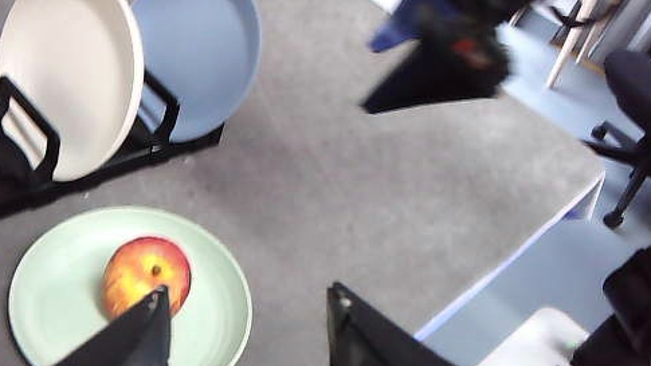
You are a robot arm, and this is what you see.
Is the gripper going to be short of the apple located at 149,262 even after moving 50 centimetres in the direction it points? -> no
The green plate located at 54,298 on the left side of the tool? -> yes
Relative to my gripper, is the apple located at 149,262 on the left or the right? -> left
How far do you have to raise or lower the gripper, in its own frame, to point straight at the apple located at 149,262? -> 16.6 centimetres down
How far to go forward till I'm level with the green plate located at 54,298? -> 34.3 centimetres
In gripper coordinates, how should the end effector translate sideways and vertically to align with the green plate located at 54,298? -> 16.6 centimetres to the left, 20.2 centimetres down
